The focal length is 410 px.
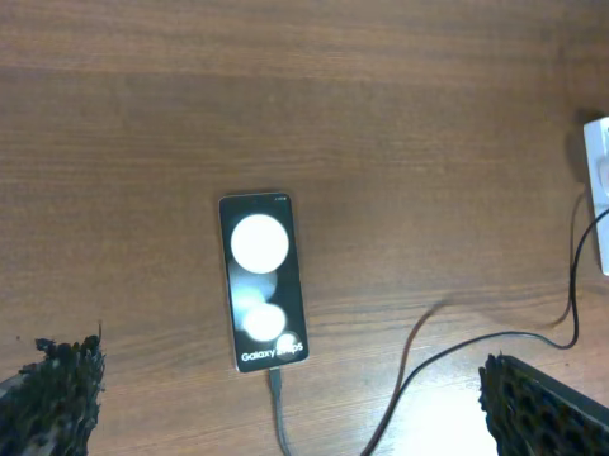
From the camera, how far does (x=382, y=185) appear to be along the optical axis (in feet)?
1.482

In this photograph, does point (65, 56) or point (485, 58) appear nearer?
point (65, 56)

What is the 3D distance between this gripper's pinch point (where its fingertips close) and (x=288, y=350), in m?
0.311

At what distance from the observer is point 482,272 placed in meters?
0.481

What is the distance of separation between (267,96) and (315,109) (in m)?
0.053

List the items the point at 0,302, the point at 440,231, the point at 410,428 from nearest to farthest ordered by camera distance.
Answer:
1. the point at 0,302
2. the point at 410,428
3. the point at 440,231

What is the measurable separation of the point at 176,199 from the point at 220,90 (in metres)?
0.117

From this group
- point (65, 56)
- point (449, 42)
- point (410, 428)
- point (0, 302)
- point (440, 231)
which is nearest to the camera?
point (0, 302)

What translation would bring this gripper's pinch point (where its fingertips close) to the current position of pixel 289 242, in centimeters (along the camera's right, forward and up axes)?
(-1.2, 31.1, 2.0)

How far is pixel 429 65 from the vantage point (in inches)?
19.23

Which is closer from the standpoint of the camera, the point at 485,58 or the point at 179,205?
the point at 179,205

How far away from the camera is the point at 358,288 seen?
1.409ft

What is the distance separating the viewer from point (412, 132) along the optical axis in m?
0.471

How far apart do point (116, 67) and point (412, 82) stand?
318 mm

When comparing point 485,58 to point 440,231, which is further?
point 485,58

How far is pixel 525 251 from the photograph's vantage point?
1.654 ft

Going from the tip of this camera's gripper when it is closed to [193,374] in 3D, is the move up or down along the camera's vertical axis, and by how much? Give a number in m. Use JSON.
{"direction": "down", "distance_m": 0.099}

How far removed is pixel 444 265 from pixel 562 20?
0.397 m

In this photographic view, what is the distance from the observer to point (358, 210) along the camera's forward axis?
1.441 ft

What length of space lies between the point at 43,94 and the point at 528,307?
56.1 cm

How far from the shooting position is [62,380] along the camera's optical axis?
8.5 cm

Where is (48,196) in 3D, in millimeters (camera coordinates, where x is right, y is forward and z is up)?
(-220, 349, 27)

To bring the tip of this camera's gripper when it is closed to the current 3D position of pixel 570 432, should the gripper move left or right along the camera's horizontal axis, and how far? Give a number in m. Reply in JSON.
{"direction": "right", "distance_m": 0.047}

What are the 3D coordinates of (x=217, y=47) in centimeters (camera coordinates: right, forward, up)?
(-8.7, 40.9, 18.1)

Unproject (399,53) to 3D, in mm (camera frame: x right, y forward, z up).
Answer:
(109, 477, 202)

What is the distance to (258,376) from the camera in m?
0.388

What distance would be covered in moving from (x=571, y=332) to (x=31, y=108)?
63.9cm
